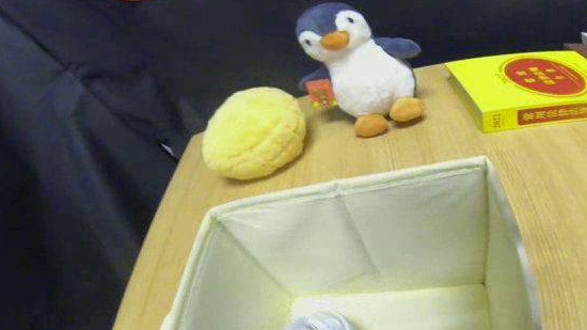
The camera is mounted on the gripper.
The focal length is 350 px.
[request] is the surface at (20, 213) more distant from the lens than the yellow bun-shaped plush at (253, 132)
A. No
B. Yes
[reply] B. Yes
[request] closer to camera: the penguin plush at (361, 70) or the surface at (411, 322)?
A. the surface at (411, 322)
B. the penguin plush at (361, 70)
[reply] A. the surface at (411, 322)
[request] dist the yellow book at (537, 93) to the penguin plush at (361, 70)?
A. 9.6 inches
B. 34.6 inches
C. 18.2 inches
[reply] A. 9.6 inches
